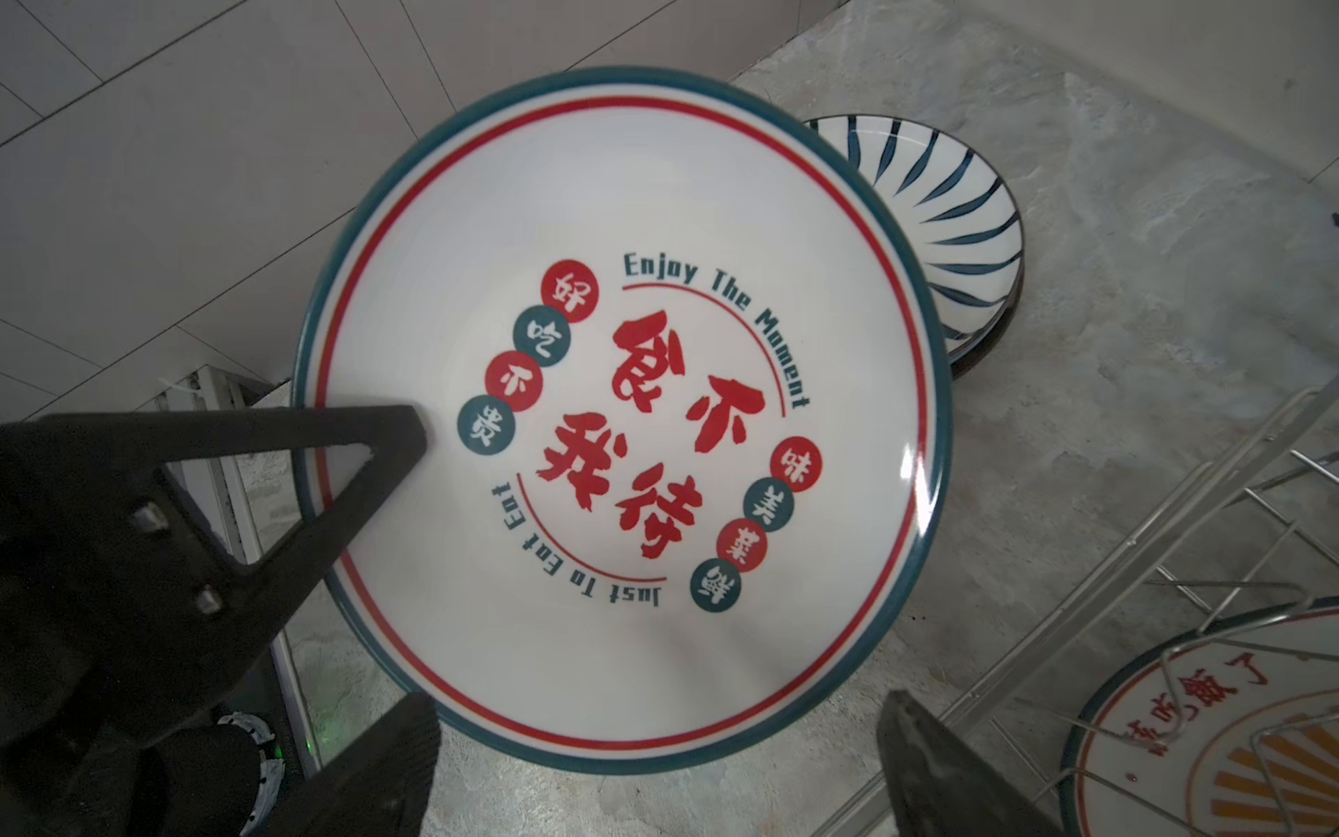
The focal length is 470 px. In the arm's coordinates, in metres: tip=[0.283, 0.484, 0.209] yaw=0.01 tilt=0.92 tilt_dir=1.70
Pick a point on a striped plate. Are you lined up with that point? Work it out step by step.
Striped plate: pixel (946, 196)
Spot straight below the gripper: (685, 701)
Offset right in the image ≈ 0.175 m
Offset up in the image ≈ 0.280 m
Image right, in the arm's axes = (cos(yaw), sin(yaw)) = (cos(0.01), sin(0.01)) = (1.000, 0.010)
Image up, in the arm's axes = (-sin(yaw), cos(yaw)) = (-0.010, 1.000)
Move = offset right × image right + offset up × image up = 0.175 × (1.000, 0.010) + 0.280 × (-0.010, 1.000) = (0.172, 0.282) m
Goal = tip + move = (0.283, 0.484) + (0.172, 0.282) = (0.455, 0.766) m
Distance to move = √(0.172² + 0.282²) = 0.330 m
Lined up (within 0.02 m)? 0.330 ≥ 0.02, so no
